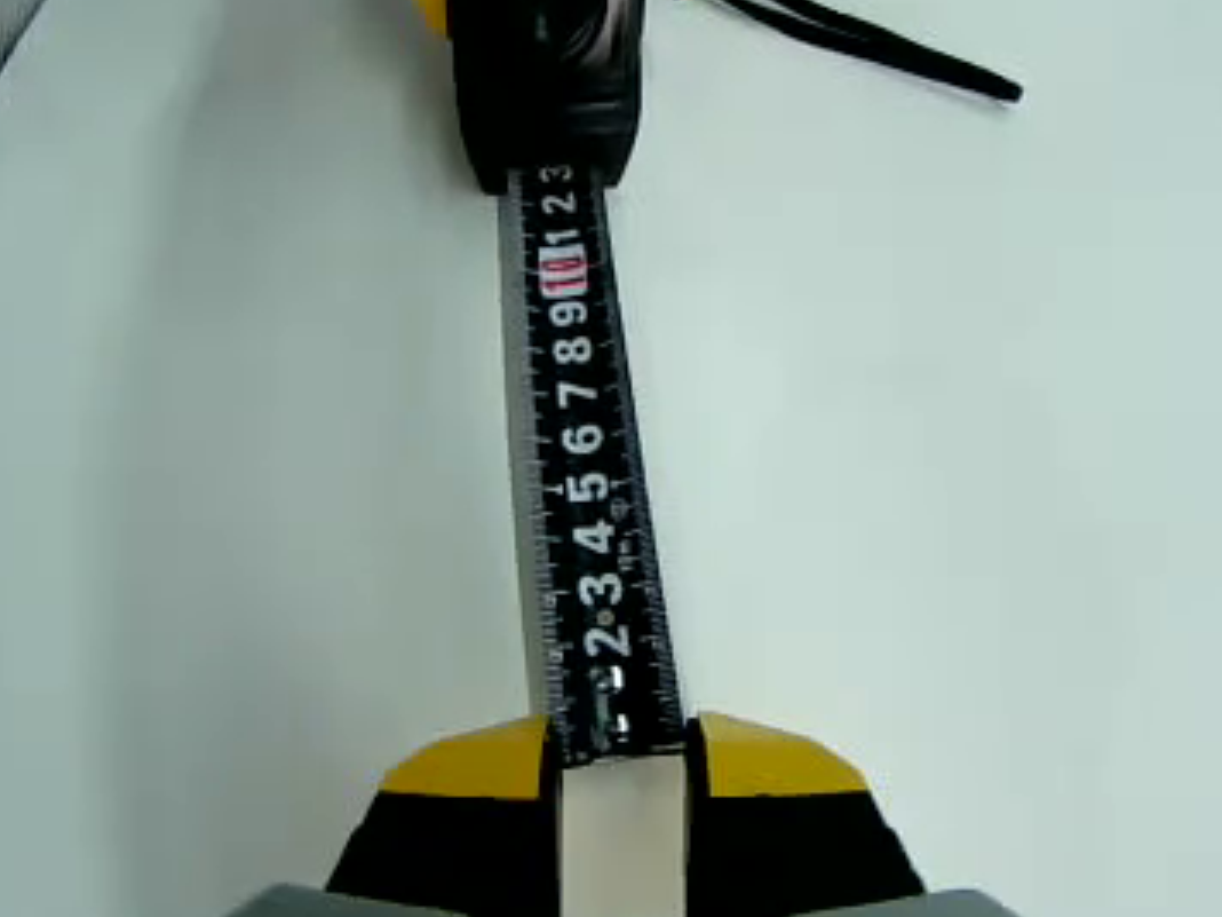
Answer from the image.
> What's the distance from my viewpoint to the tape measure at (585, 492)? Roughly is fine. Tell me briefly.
Depth: 14cm.
